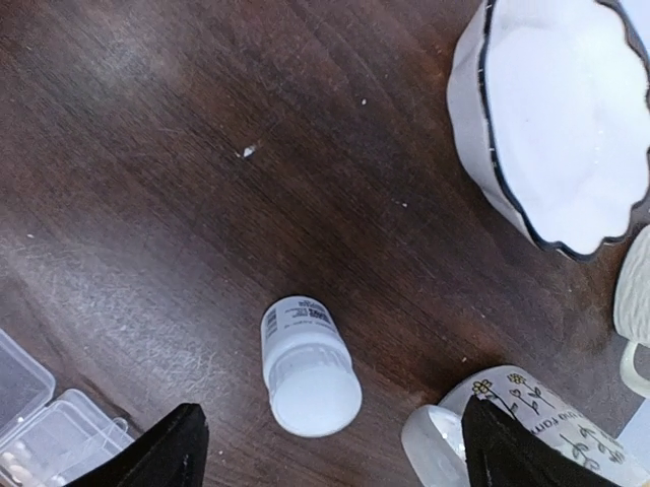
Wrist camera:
<question>whether the surface at (107, 128) is farther from the viewer than the surface at (478, 425)
(A) Yes (B) No</question>
<answer>(A) Yes</answer>
<question>whether the surface at (74, 274) is farther from the viewer than the surface at (555, 391)
(A) Yes (B) No</question>
<answer>(B) No</answer>
<question>whether the surface at (376, 451) is farther from the viewer than the surface at (319, 196)
(A) Yes (B) No</question>
<answer>(A) Yes</answer>
<question>Using depth, how far is the surface at (376, 451) from the surface at (74, 274)?
(A) 8 inches (B) 4 inches</question>
<answer>(A) 8 inches</answer>
<question>For this image, determine the depth of the surface at (282, 155).
(A) 8 inches (B) 4 inches (C) 5 inches</question>
<answer>(C) 5 inches</answer>
<question>What distance is there between the surface at (555, 391) and the surface at (319, 196)?
(A) 18 inches (B) 9 inches</question>
<answer>(B) 9 inches</answer>
<question>What's the distance between the surface at (282, 155) and the surface at (478, 425)?
(A) 3 inches (B) 5 inches</question>
<answer>(B) 5 inches</answer>
